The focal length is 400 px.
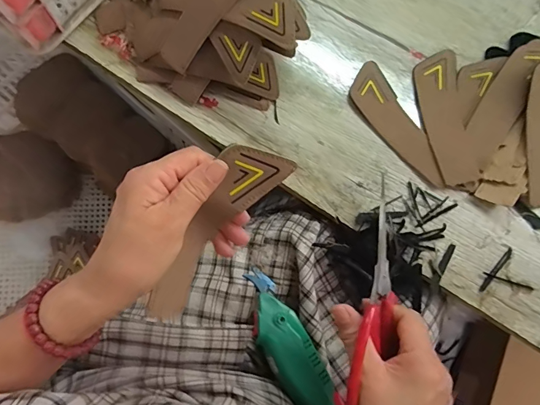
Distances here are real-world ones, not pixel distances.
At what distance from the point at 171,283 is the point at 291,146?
223mm

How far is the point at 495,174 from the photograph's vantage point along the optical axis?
1.451 ft

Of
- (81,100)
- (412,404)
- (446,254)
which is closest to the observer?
(412,404)

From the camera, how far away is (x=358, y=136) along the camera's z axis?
457 mm

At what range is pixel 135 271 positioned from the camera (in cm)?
23.8

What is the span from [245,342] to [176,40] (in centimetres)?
32.2

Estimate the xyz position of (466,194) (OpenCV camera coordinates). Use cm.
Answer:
(21.1, -0.9, 45.3)

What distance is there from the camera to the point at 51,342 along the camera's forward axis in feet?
0.817

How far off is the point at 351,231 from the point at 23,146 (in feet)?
2.076

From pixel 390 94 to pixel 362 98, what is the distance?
0.032 meters

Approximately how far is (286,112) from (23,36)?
11.85 inches

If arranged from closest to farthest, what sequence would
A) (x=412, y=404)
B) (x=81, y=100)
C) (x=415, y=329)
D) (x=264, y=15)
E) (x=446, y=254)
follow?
(x=412, y=404)
(x=415, y=329)
(x=264, y=15)
(x=446, y=254)
(x=81, y=100)

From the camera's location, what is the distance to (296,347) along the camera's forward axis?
15.45 inches

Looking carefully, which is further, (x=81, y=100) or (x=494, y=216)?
(x=81, y=100)

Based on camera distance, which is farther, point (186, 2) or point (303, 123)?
point (303, 123)

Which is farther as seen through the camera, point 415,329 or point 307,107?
point 307,107

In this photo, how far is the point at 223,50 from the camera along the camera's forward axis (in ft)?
1.341

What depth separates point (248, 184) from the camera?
0.281 m

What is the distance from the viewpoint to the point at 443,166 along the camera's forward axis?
449 millimetres

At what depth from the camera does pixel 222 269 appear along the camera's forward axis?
432 millimetres

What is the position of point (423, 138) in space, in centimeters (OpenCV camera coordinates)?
(16.9, -7.0, 45.9)

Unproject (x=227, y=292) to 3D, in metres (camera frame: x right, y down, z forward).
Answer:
(-0.045, 0.095, 0.419)

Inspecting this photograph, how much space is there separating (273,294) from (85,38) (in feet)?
1.210
